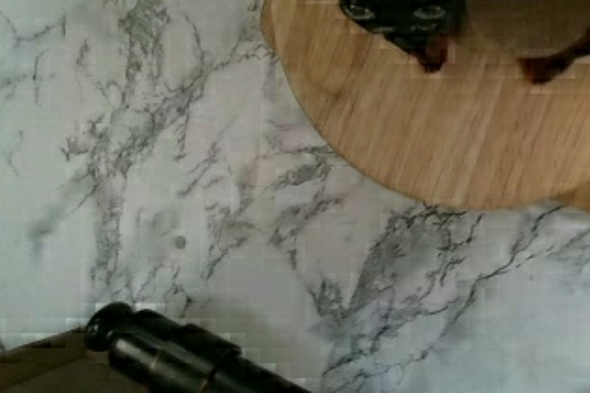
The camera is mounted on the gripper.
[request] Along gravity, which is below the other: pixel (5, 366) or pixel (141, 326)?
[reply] pixel (5, 366)
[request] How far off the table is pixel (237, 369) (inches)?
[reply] 3.2 inches
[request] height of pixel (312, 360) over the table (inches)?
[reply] 0.0 inches
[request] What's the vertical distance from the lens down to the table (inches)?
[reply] 9.9 inches
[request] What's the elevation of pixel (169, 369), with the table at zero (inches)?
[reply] 3.4 inches
